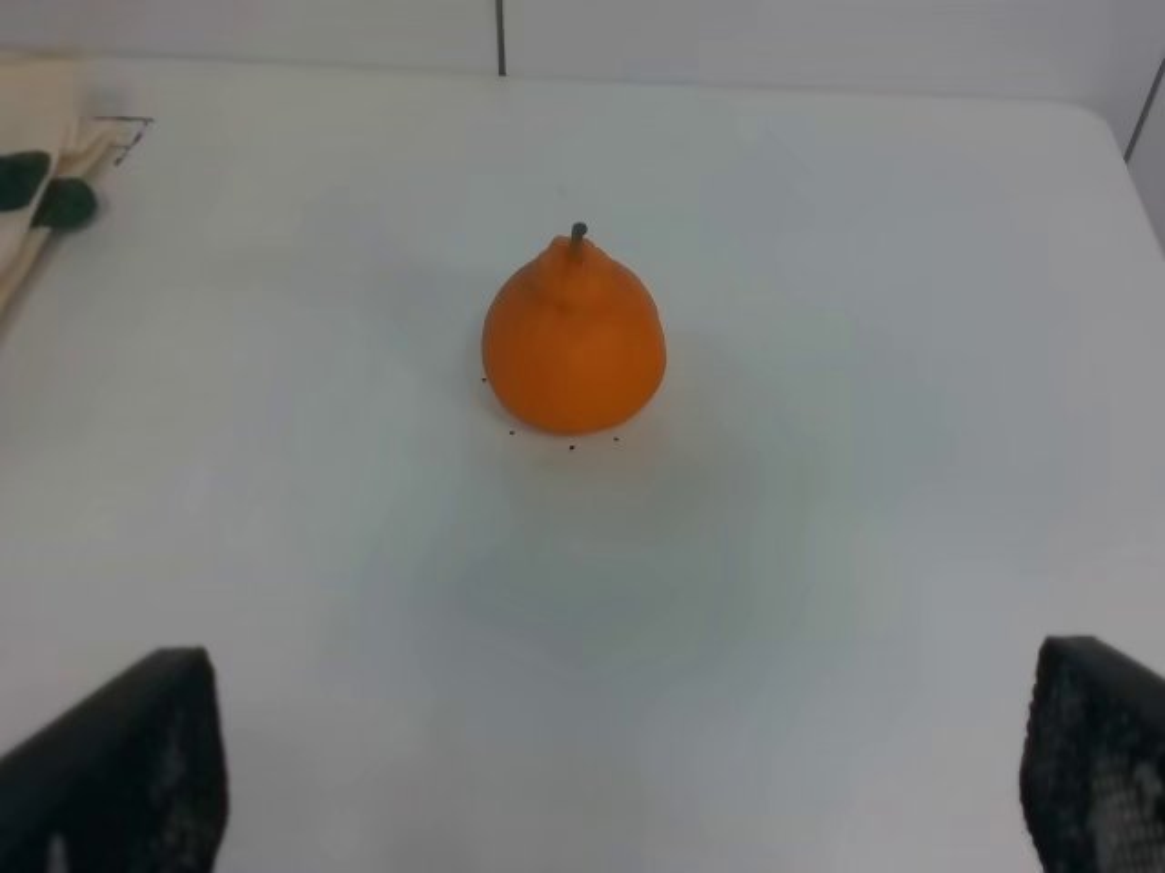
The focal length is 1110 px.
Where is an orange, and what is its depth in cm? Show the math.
Location: (574, 341)
Edges: (501, 406), (643, 286)
Apparent span = √((643 − 501)² + (406 − 286)²) = 186 px
Real span ≈ 7.8 cm
Distance from the camera = focal length × real span / apparent span = 1110 × 7.8 / 186 = 46.5 cm
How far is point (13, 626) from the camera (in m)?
0.418
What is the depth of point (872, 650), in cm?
40.7
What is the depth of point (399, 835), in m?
0.358
